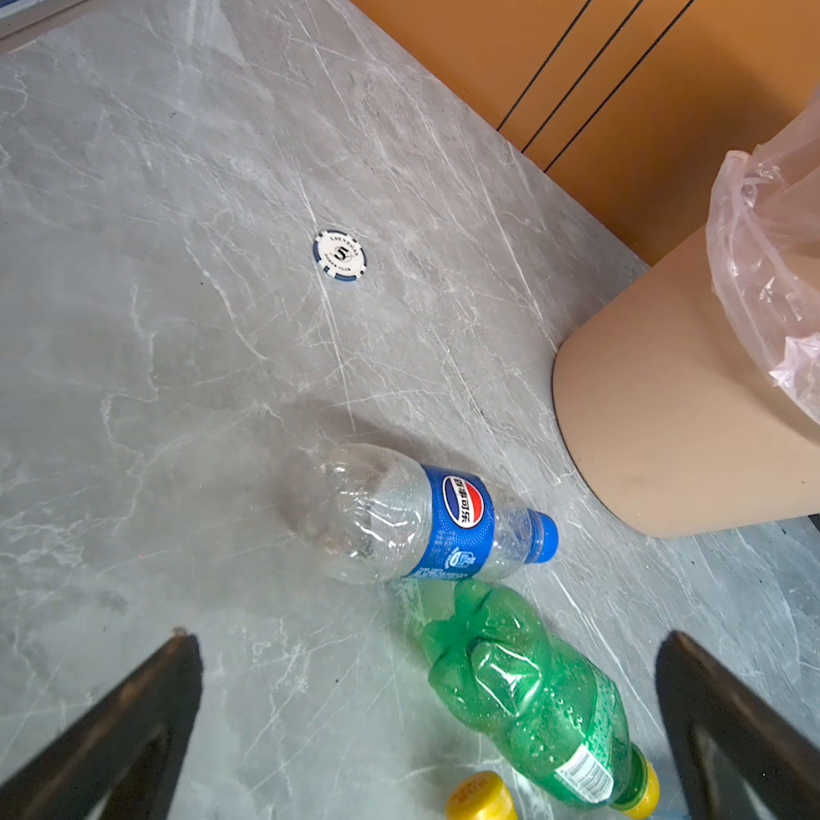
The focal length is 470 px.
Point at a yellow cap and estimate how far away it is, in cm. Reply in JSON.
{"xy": [482, 793], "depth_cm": 21.1}
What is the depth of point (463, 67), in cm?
51.4
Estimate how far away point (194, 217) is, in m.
0.294
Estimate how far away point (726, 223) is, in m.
0.263
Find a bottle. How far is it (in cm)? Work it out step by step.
Position in the image: (520, 688)
Edge pixels: (502, 755), (589, 661)
Size in the image = √((589 − 502)² + (755 − 661)²) = 128 px
Real size ≈ 5.9 cm
Distance from the camera = focal length × real size / size in the image = 470 × 5.9 / 128 = 21.7 cm
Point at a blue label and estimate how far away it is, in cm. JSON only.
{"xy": [464, 509], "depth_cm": 23.8}
